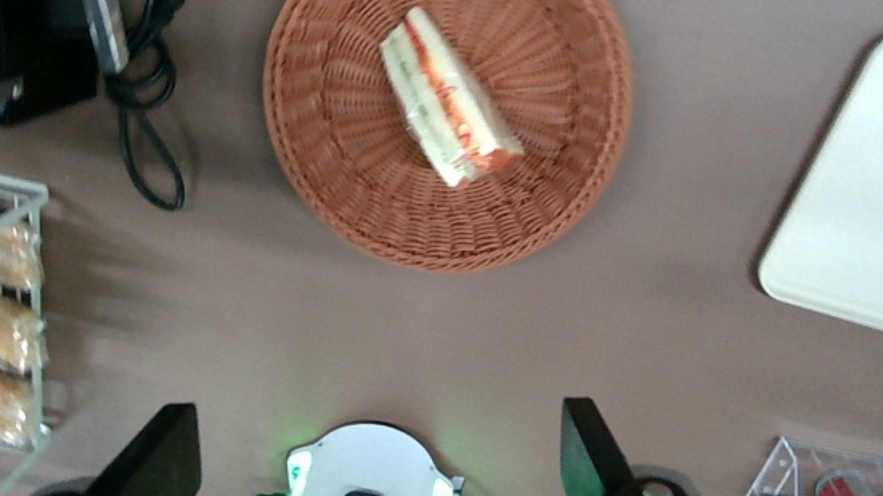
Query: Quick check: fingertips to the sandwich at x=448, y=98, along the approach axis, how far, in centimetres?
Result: 30.8 centimetres
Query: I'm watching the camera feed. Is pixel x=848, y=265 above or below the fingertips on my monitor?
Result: above
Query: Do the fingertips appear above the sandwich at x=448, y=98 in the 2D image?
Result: no
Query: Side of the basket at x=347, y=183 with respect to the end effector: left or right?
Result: left
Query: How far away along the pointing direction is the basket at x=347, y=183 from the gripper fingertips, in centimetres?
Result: 39.7 centimetres
